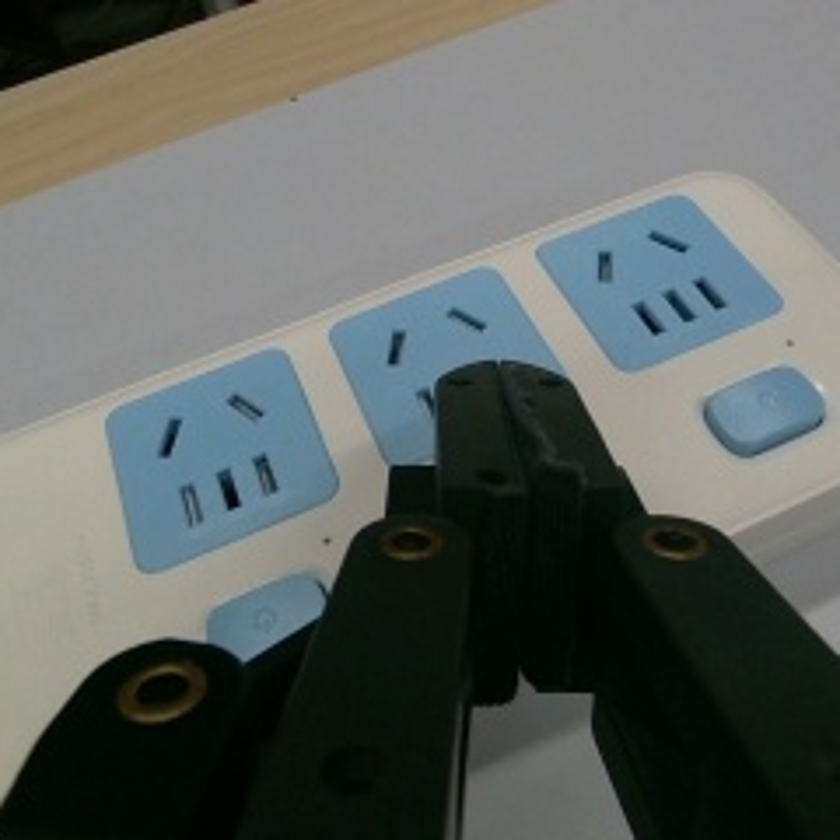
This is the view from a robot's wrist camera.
Width across the blue switch button near x=768, y=411, please. Report lengths in metres. Format: JSON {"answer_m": 0.012}
What distance separates the power strip near x=152, y=516 from the camera, in metres? Format: JSON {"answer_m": 0.122}
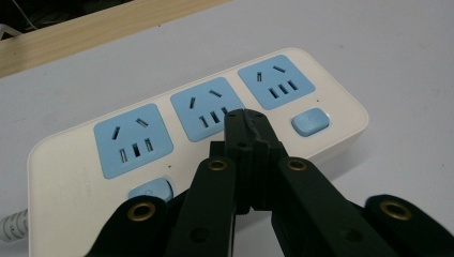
What distance separates the blue switch button near x=311, y=120 from the camera, in metres? Format: JSON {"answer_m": 0.116}
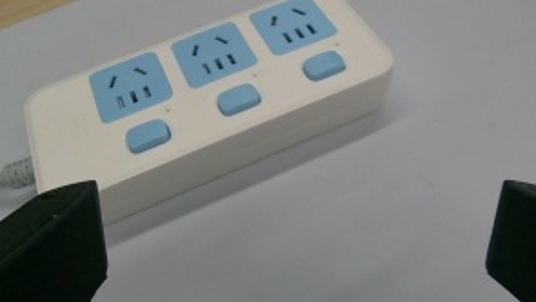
What distance separates the power strip near x=191, y=108 from the camera, in metres? Format: JSON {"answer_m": 0.173}
